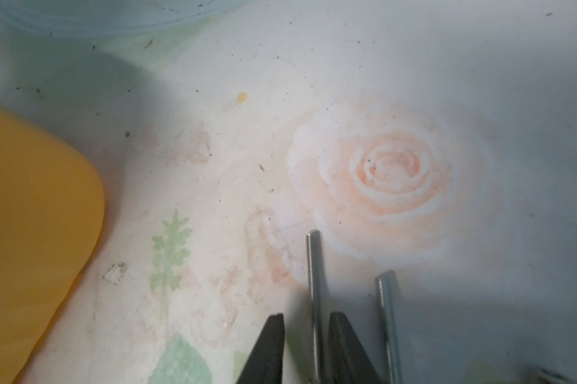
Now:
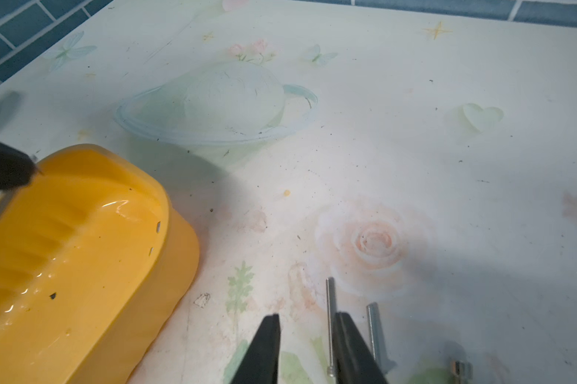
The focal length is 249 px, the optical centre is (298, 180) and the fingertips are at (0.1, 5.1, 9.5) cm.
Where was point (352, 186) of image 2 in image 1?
[351, 77]
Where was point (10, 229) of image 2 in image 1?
out of view
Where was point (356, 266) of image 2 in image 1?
[357, 210]
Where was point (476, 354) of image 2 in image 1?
out of view
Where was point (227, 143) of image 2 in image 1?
[151, 28]
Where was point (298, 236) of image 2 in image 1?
[260, 166]
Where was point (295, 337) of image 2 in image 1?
[257, 329]
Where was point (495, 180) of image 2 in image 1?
out of view
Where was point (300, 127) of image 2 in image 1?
out of view
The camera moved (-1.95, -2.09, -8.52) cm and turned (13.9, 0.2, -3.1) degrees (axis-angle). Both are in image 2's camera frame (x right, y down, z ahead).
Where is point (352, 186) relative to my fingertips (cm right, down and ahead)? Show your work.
In image 1: (351, 77)
Lens distortion: small, but non-square pixels can throw off triangulation
Depth by eye ≈ 22.3 cm
Right of the camera = (x - centre x) · depth / focal length = (352 - 298) · 22.3 / 249 = 4.8 cm
Down from the camera = (y - centre y) · depth / focal length = (186 - 180) · 22.3 / 249 = 0.5 cm
Offset = (right, down, depth) - fingertips = (4.8, 0.5, 22.3) - (0.1, 5.1, 9.5) = (4.7, -4.6, 12.8) cm
If I closed now, would that point be between the fingertips? no
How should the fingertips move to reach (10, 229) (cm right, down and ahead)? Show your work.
In image 1: out of view, so can't triangulate
Depth by eye ≈ 20.6 cm
Right of the camera ≈ -23.9 cm
Down from the camera ≈ 3.7 cm
Offset = (right, down, depth) - fingertips = (-23.9, 3.7, 20.6) - (0.1, 5.1, 9.5) = (-24.0, -1.4, 11.1) cm
If I closed now, would that point be between the fingertips? no
